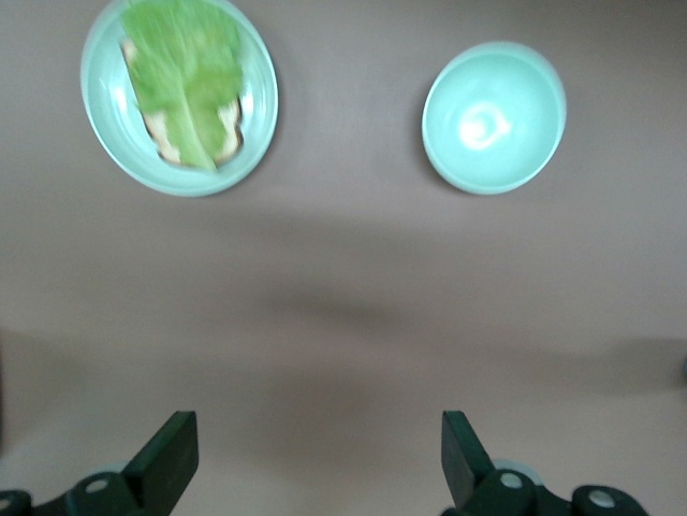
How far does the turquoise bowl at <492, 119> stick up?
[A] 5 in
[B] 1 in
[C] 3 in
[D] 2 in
D

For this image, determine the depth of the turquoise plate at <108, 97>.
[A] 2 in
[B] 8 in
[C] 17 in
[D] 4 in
C

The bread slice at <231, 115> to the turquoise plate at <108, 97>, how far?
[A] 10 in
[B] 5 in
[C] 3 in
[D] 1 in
B

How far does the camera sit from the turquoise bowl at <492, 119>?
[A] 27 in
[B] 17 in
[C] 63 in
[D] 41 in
B

